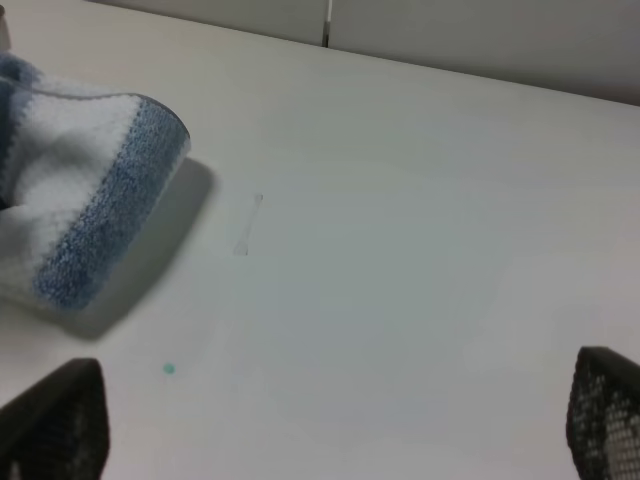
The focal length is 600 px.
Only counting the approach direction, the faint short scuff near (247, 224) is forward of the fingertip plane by 35.5 centimetres.
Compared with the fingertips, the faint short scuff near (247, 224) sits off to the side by 5.9 centimetres to the left.
